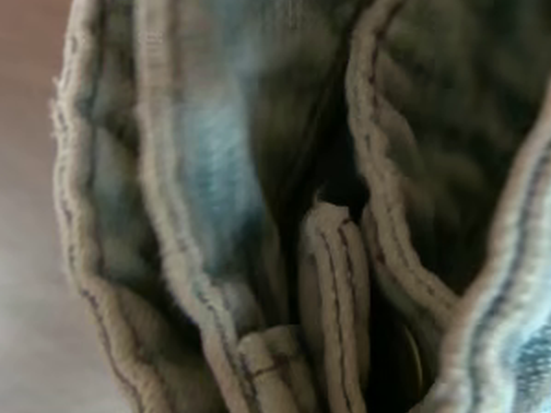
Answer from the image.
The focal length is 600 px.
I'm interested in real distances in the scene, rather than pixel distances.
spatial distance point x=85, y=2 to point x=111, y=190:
1.1 inches
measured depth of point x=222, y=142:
3.9 inches
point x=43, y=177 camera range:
4.8 inches
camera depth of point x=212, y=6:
3.6 inches
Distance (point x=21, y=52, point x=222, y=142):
1.8 inches
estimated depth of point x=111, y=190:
3.8 inches
